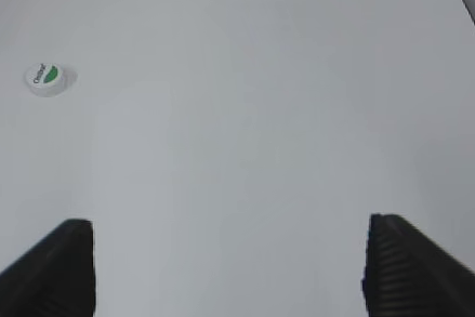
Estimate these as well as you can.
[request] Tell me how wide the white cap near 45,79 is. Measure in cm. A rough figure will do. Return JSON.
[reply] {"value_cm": 3}
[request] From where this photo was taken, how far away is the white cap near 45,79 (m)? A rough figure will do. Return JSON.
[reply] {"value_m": 0.44}
